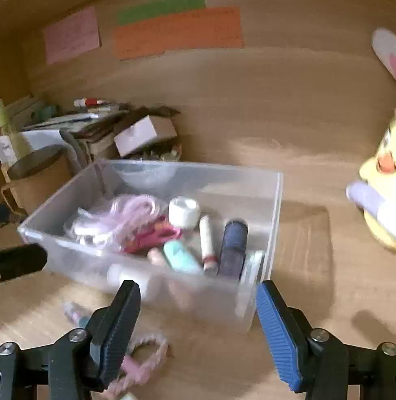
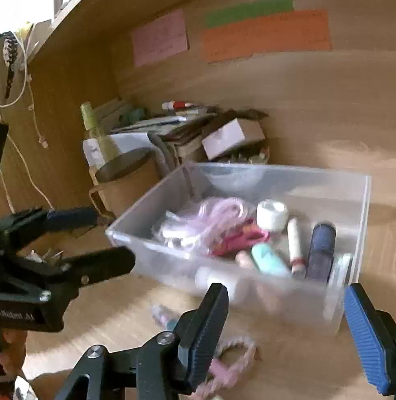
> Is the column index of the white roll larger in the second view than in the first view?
yes
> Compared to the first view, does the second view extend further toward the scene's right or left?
left
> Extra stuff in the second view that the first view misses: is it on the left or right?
left
